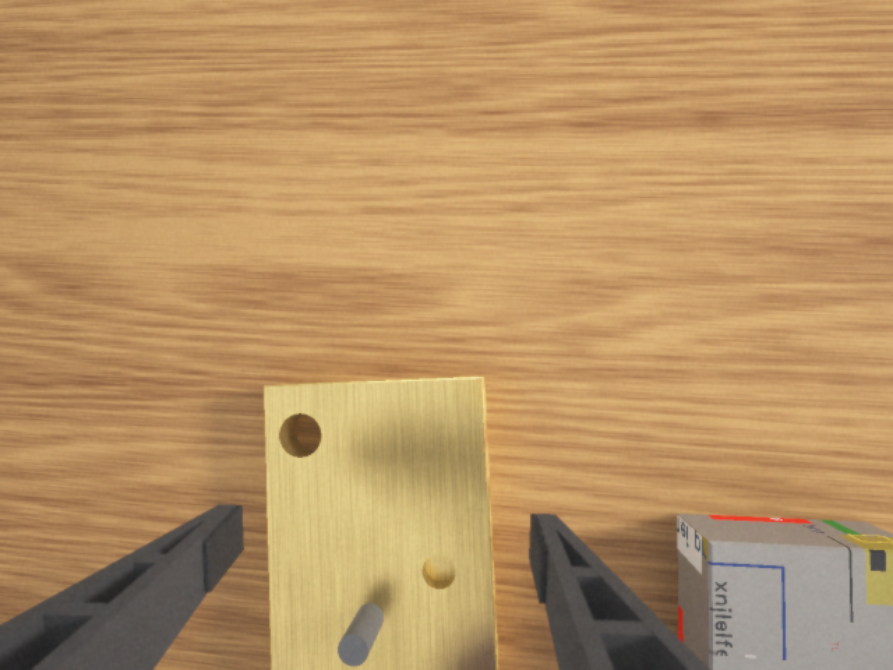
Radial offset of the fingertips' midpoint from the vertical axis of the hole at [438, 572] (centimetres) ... 2.9 cm
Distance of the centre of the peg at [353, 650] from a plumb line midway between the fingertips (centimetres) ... 4.6 cm
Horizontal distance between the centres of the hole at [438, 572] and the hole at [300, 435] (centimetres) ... 6.4 cm
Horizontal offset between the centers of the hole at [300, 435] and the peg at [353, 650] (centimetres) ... 6.3 cm
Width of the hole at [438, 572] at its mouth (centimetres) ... 1.1 cm
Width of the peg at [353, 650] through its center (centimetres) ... 0.9 cm
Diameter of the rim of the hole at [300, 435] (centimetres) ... 1.5 cm
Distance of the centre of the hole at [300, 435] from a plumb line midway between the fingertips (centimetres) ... 4.3 cm
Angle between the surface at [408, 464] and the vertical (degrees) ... 90 deg
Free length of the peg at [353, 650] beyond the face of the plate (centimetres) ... 2.0 cm
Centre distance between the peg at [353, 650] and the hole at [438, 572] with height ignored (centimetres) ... 2.7 cm
